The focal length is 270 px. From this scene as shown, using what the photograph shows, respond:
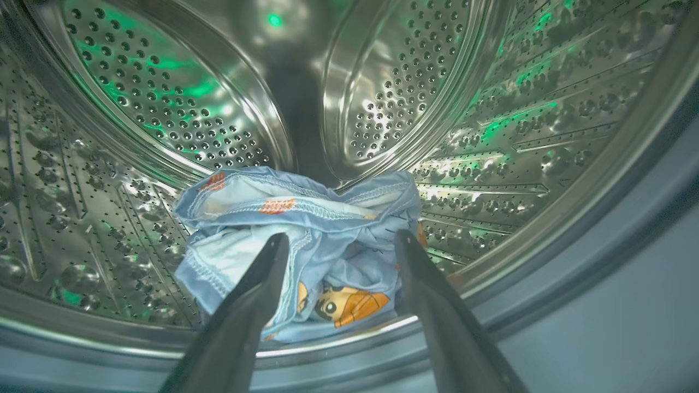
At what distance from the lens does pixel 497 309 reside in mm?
128

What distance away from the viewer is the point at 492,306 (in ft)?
0.425
